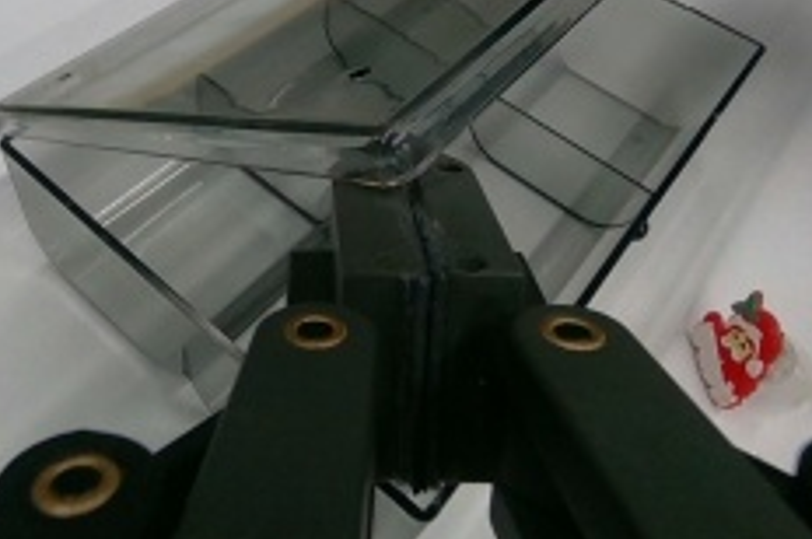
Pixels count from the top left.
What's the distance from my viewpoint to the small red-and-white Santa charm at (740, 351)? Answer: Approximately 19.3 cm
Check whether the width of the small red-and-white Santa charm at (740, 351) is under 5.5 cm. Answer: Yep
